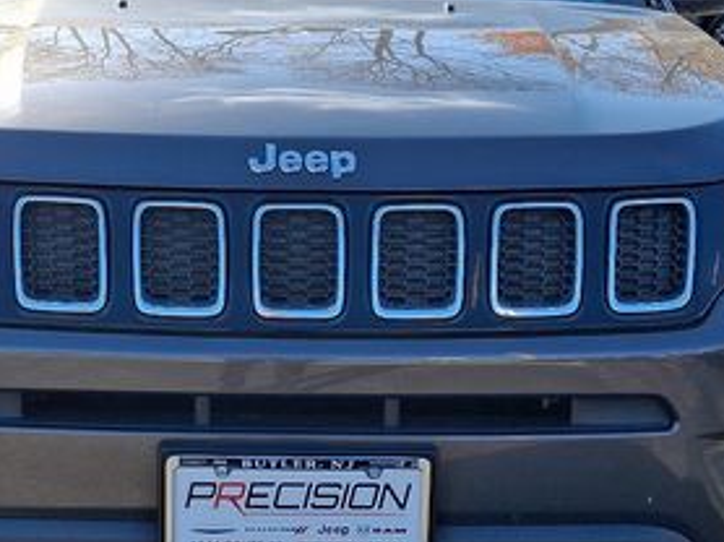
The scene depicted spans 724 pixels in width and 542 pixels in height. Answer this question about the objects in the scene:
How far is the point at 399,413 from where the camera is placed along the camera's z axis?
2.18 m

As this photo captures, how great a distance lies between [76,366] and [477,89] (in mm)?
794

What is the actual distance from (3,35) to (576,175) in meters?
1.13

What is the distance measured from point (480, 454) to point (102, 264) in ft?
1.97

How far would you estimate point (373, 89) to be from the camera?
2.40 m

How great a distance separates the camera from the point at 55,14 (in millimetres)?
2930

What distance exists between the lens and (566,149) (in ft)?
7.36

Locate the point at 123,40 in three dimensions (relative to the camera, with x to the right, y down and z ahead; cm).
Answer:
(-42, -41, 266)

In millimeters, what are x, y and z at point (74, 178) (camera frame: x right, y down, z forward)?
(-410, -132, 2139)

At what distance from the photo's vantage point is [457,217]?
220 cm

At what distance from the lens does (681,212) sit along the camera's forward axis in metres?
2.29

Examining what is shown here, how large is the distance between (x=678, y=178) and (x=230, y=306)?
69 cm

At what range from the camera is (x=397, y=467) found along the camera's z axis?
2.15 m

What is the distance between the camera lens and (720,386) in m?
2.25

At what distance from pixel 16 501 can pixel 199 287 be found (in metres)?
0.40

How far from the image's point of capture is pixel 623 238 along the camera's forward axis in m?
2.25

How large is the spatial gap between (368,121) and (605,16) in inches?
43.6

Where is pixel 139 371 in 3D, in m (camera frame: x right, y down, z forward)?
(-0.31, 0.14, 2.10)
